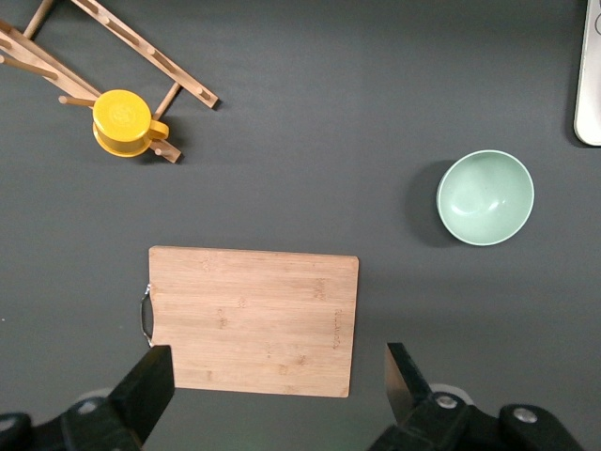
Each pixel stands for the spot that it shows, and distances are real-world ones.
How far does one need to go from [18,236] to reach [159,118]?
30.3 cm

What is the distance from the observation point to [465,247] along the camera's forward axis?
0.572 meters

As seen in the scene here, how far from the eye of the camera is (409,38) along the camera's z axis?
52.8 cm

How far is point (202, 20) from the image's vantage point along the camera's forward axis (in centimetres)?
52.9

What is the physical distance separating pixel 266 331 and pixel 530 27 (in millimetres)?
602

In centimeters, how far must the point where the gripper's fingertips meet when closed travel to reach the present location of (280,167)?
42.6

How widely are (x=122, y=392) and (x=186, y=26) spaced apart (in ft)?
1.824

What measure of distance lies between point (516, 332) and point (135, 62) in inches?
28.86

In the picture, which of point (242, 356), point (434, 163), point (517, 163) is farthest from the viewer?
point (242, 356)

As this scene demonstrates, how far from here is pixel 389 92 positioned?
0.540m

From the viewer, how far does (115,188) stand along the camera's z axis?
569 mm

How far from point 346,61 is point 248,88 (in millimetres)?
151

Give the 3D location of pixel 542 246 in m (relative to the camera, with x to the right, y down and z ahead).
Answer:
(0.377, 0.027, 0.569)

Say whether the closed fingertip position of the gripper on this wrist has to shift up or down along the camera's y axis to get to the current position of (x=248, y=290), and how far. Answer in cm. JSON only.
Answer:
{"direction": "down", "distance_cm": 3.5}

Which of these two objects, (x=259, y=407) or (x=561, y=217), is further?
(x=259, y=407)

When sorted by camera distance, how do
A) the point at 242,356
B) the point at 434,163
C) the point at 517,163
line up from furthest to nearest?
1. the point at 242,356
2. the point at 434,163
3. the point at 517,163

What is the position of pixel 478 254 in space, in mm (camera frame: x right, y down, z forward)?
(277, 39, 573)

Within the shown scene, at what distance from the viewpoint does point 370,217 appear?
22.37 inches

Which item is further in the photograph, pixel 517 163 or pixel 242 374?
pixel 242 374

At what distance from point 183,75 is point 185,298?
0.337 meters

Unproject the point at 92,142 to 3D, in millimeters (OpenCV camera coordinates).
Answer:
(-327, -135, 559)

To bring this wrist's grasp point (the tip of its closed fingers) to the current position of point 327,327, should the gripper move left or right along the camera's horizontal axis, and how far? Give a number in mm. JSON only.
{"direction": "right", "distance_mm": 49}

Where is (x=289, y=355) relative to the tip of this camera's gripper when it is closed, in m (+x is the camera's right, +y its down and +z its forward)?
(-0.012, 0.143, 0.429)

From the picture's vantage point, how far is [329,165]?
0.557 meters

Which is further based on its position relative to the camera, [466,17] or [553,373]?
[553,373]

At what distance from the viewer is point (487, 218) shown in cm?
54.8

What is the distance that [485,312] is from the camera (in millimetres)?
587
